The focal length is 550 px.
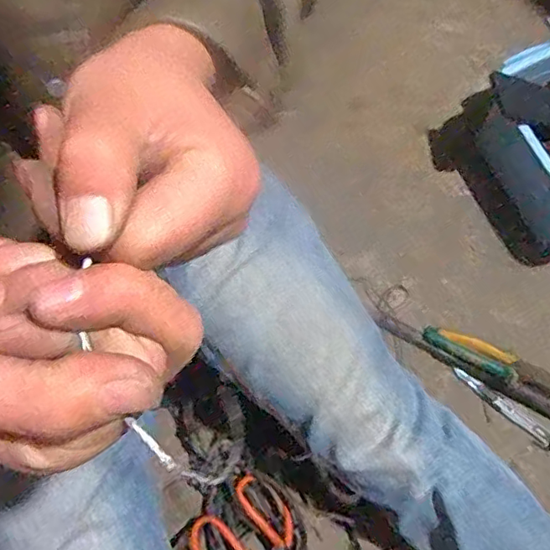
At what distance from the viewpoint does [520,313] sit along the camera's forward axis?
812 millimetres

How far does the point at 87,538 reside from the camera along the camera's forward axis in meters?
0.477

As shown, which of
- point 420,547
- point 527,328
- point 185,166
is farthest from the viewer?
point 527,328

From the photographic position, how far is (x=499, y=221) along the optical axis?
87.1 centimetres

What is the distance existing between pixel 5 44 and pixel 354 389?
431 millimetres

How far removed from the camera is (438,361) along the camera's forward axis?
78.6cm

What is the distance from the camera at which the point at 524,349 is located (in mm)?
789

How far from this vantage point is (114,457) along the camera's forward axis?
1.649 ft

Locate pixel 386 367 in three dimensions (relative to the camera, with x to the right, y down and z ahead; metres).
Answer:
(0.116, 0.097, 0.579)

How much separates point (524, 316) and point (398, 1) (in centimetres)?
65.7

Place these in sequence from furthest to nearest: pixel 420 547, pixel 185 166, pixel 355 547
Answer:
pixel 355 547
pixel 420 547
pixel 185 166

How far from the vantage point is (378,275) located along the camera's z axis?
83.0 cm

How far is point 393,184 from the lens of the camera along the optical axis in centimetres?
90.6

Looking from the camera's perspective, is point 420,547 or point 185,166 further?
point 420,547

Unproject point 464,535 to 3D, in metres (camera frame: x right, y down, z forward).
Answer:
(0.194, 0.266, 0.569)

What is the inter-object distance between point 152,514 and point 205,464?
192 mm

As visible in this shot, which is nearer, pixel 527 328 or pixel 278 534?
pixel 278 534

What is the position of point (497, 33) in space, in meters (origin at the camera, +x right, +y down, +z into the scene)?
(0.403, -0.438, 0.988)

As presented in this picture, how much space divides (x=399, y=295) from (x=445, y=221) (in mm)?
158

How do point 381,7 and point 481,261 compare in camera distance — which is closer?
point 481,261

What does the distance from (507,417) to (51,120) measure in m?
0.747

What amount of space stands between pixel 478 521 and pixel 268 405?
0.800 feet

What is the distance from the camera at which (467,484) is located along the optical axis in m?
0.570
